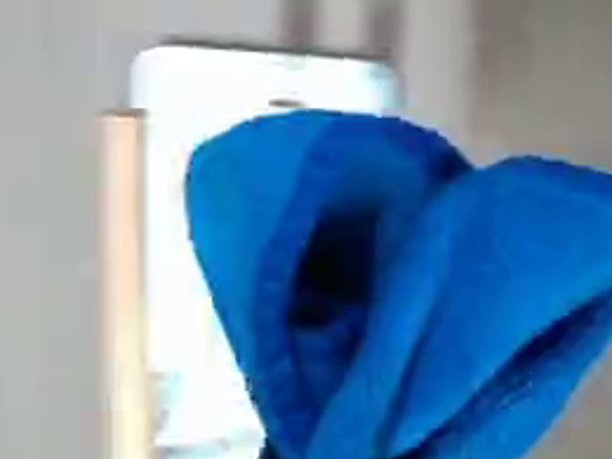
Measured from the camera, the blue rag located at (403, 262) is 6 in away.
Looking through the camera, pixel (137, 326) is about 17 in away.
From the viewpoint of this photo, pixel (594, 97) is 15 in away.
Of pixel (165, 302) and pixel (318, 363), the one in front from the camera's view is pixel (318, 363).
In this image, the depth of pixel (234, 5) is roughly 15 in.
